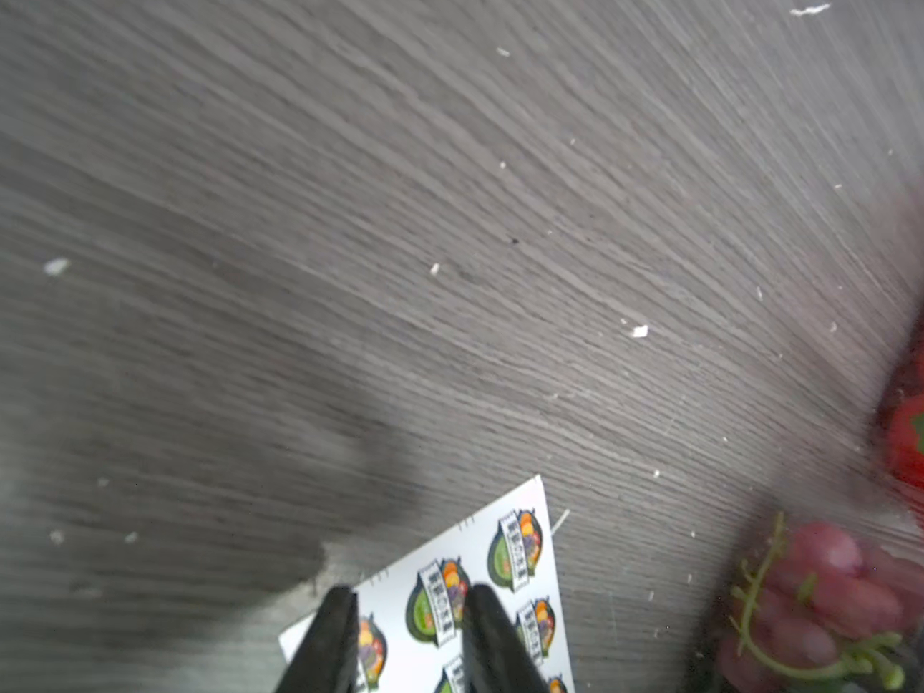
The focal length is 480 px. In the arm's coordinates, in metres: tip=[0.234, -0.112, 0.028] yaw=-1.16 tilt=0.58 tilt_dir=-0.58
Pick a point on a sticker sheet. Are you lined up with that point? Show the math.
Sticker sheet: pixel (497, 548)
Where the gripper would land: (375, 577)
Error right in the picture ≈ 0.034 m
Error up in the picture ≈ -0.003 m
Picture right, in the arm's axes = (cos(yaw), sin(yaw)) = (cos(-1.16), sin(-1.16)) = (0.399, -0.917)
Picture up, in the arm's axes = (-sin(yaw), cos(yaw)) = (0.917, 0.399)
Move = error right × picture right + error up × picture up = 0.034 × (0.399, -0.917) + (-0.003) × (0.917, 0.399) = (0.011, -0.032) m
Goal = tip + move = (0.234, -0.112) + (0.011, -0.032) = (0.245, -0.144) m
Length of the move = √(0.011² + (-0.032)²) = 0.034 m
Lined up (within 0.02 m)? 0.034 ≥ 0.02, so no
